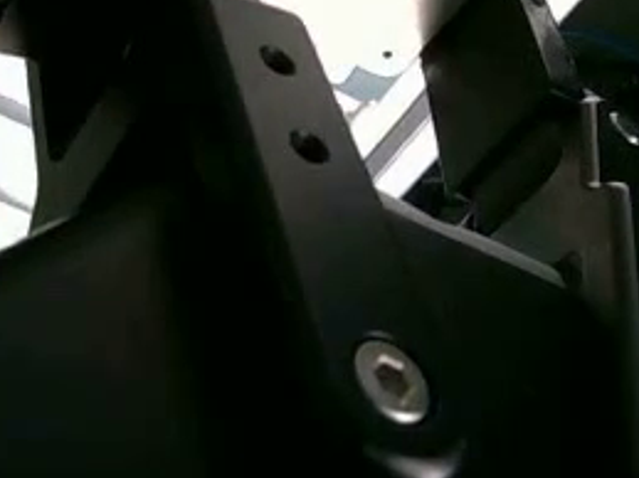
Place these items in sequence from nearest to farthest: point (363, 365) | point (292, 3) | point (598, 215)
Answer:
point (363, 365), point (598, 215), point (292, 3)

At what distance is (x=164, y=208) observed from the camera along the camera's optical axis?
0.082m

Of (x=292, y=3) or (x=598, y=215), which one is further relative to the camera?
(x=292, y=3)

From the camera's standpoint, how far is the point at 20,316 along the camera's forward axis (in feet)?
0.222

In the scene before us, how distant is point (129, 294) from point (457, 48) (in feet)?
0.309

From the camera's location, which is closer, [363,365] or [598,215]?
[363,365]

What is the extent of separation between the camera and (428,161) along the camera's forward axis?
0.358m

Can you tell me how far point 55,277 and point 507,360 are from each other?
4.1cm

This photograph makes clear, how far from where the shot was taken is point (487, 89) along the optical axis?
0.477ft

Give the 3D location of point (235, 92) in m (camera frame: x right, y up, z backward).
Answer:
(-0.007, 0.012, -0.082)

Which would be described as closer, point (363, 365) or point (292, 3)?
point (363, 365)

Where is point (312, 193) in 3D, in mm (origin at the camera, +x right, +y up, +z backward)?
(-1, 4, -78)

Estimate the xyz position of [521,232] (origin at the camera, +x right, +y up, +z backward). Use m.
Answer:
(0.025, 0.001, -0.124)

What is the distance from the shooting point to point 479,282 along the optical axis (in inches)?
3.76

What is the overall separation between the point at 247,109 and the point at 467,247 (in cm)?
2.9

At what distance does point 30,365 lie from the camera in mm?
66

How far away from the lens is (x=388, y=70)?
0.529 feet

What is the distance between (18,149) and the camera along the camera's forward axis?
0.352 meters

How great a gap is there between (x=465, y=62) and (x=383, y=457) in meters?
0.098

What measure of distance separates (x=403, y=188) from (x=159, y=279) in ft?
0.970

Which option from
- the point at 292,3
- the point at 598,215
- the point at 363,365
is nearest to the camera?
the point at 363,365

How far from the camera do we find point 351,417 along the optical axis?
6.5cm
